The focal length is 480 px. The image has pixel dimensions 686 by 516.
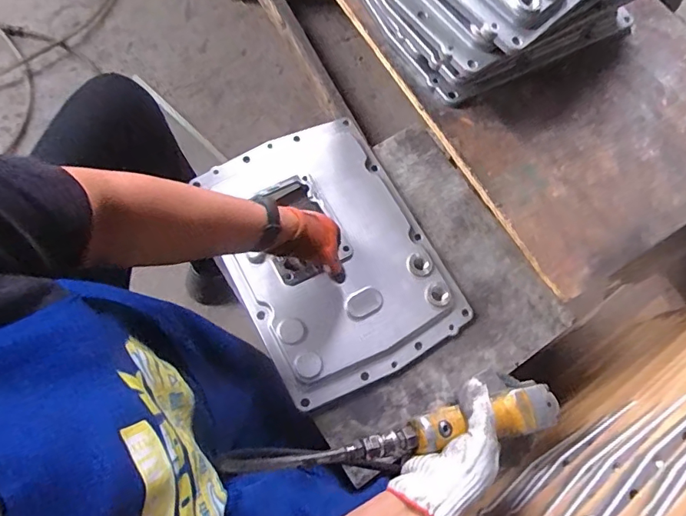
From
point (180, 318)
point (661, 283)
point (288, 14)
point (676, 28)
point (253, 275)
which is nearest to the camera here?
point (180, 318)

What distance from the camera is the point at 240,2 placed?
1.32 meters

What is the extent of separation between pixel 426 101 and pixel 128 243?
0.44m

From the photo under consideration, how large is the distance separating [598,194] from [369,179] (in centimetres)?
32.2

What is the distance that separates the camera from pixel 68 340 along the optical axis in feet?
0.98

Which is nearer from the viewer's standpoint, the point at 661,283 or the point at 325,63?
the point at 661,283

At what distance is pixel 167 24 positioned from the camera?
1286 mm

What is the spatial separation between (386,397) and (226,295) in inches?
20.14

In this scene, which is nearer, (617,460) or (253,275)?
(617,460)

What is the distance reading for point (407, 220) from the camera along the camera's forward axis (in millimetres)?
739

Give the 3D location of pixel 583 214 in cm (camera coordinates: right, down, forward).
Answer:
(31.6, -5.7, 63.4)

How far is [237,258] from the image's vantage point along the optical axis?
2.238 feet

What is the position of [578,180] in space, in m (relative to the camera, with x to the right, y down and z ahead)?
(0.317, -0.105, 0.651)

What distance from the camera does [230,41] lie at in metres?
1.28

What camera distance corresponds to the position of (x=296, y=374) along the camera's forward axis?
646 millimetres

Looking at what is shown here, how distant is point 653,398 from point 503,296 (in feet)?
0.75

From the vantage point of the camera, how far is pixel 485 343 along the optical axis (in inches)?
27.82

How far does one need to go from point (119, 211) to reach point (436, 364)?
1.535 ft

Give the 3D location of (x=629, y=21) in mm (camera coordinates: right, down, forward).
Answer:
(461, -379, 775)

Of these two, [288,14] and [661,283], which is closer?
[661,283]

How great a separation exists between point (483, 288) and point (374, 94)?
2.502 feet

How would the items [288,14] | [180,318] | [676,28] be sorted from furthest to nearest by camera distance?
[288,14] > [676,28] > [180,318]

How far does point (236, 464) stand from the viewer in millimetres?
445
